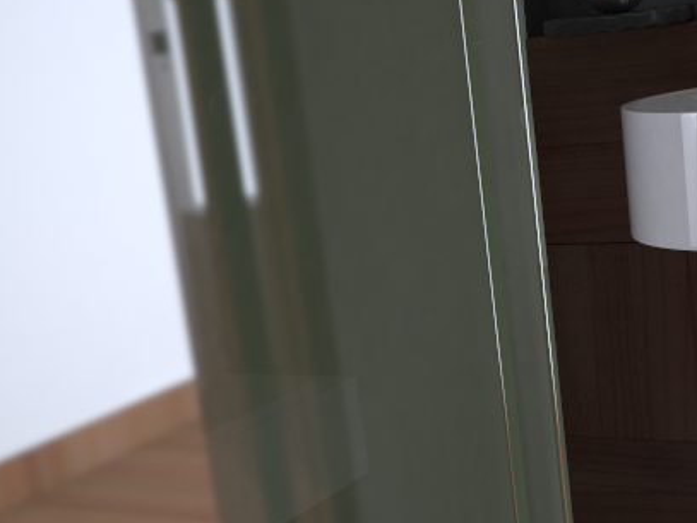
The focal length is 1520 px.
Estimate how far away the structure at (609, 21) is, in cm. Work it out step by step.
Opposite edges: (543, 30), (694, 13)
Physical span ≈ 22.3 cm
Apparent span = √((694 − 543)² + (30 − 13)²) = 152 px
Depth = focal length × physical span ÷ apparent span = 1520 × 22.3 ÷ 152 = 223.0 cm
